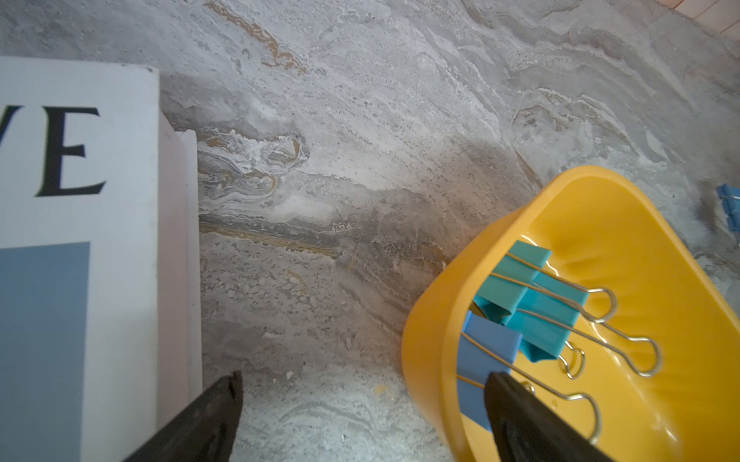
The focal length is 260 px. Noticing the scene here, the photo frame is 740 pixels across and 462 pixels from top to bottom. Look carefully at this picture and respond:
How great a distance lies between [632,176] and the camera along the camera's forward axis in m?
0.24

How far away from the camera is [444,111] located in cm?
19.2

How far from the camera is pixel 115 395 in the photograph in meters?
0.08

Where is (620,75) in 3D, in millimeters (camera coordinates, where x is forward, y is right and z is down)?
(265, 261, -151)

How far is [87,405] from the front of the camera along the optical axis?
7.7cm

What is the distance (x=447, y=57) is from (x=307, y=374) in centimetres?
23.0

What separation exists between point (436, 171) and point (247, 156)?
12.1cm

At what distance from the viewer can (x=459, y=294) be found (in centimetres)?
9.4

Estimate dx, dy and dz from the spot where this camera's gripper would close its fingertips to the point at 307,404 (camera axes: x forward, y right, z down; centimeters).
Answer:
(3.6, -2.9, 3.1)

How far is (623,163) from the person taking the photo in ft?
0.78

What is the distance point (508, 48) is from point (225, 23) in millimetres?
224

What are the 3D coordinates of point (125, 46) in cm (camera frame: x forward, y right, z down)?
(14.1, -13.1, -9.6)

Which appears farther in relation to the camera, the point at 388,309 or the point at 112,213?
the point at 388,309

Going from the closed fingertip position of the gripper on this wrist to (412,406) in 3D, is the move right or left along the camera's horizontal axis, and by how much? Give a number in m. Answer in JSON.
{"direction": "right", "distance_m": 0.026}

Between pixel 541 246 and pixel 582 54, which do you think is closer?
pixel 541 246

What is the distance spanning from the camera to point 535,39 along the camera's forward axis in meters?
0.24

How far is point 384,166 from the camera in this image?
0.17 meters

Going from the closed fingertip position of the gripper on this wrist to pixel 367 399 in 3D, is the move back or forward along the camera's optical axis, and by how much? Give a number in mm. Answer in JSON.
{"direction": "forward", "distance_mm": 44}

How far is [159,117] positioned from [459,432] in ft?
0.50

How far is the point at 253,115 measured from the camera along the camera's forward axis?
0.501ft

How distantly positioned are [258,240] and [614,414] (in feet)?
0.85

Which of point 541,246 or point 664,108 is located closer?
point 541,246

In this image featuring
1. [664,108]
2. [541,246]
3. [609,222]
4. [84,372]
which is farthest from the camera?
[664,108]

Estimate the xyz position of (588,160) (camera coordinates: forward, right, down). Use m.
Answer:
(0.226, 0.194, -0.059)

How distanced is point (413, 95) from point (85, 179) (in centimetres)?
18.1

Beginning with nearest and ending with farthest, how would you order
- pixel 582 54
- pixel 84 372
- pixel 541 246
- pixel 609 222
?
pixel 84 372
pixel 609 222
pixel 541 246
pixel 582 54

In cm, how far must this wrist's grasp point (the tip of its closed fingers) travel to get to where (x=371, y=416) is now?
6.0
